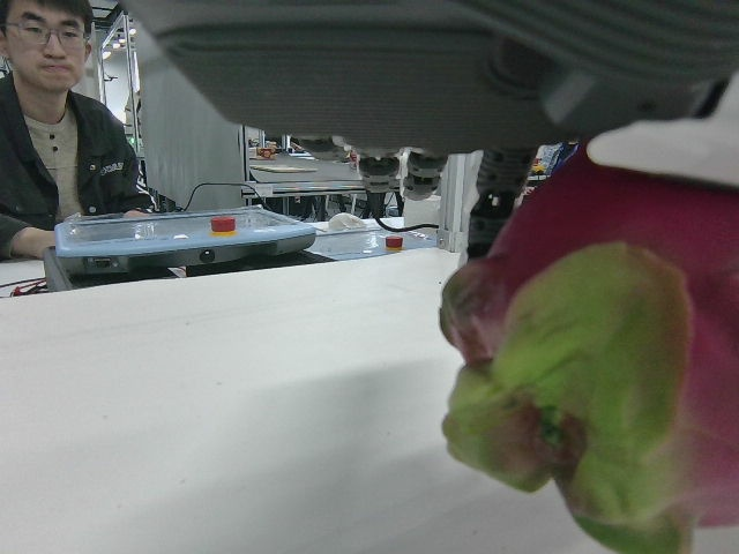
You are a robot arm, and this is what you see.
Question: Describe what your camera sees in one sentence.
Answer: A pink and green dragon fruit is close to the camera on the right beneath grey gripper hardware, with a white table below and a man in glasses sitting at the left behind a light blue device with a red button.

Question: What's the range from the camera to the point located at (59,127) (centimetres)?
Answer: 118.4

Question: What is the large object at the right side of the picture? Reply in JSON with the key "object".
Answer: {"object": "dragon fruit"}

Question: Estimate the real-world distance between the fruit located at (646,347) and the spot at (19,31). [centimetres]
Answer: 130.1

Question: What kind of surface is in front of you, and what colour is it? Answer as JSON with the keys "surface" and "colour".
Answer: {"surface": "tabletop", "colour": "white"}

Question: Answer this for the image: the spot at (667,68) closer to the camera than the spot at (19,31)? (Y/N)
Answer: Y

